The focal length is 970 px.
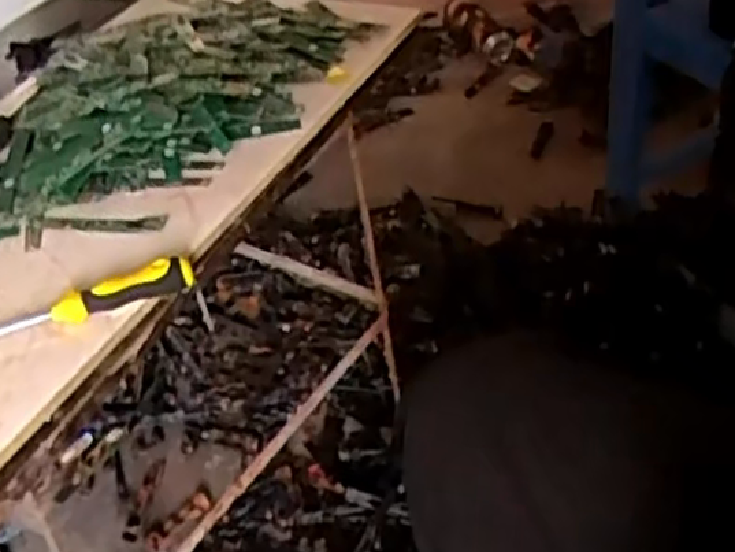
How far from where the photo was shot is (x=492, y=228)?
124.1 centimetres

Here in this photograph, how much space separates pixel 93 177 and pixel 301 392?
18.29 inches

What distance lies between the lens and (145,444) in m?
1.062

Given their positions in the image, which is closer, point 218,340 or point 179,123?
point 179,123

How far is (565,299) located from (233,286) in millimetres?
429

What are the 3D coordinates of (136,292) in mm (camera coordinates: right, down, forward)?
(-139, 9, 590)

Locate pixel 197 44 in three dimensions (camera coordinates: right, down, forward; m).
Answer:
(-0.129, -0.176, 0.733)

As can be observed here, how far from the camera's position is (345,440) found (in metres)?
1.013

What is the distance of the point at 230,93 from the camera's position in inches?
27.69

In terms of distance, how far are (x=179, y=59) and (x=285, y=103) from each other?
0.278ft

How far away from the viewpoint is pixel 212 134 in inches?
26.72

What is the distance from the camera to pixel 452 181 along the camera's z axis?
50.85 inches

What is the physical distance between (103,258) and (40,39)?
367 mm

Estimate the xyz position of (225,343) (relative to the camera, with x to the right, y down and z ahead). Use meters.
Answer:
(-0.166, 0.078, 1.144)

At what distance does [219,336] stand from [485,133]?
0.482m

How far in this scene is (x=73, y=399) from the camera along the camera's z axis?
1.853ft

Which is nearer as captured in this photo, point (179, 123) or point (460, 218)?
point (179, 123)

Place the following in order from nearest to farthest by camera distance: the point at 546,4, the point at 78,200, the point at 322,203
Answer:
the point at 78,200 → the point at 322,203 → the point at 546,4

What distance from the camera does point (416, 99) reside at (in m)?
1.407

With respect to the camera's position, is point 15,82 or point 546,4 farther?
point 546,4

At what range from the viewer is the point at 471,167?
132.0cm

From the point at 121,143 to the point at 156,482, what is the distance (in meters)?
0.470

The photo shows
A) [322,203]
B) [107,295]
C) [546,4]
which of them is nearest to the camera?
[107,295]
